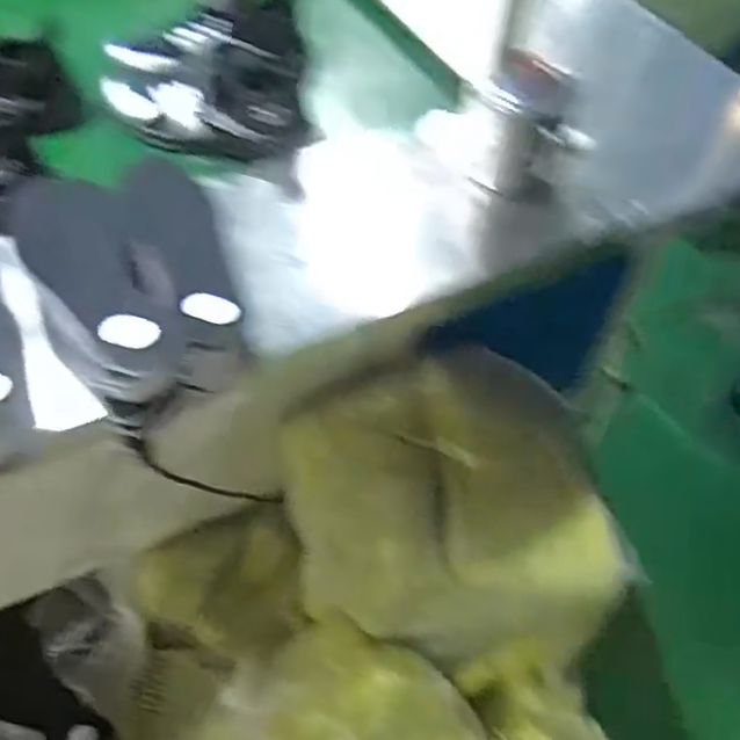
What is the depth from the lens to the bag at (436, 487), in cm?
92.1
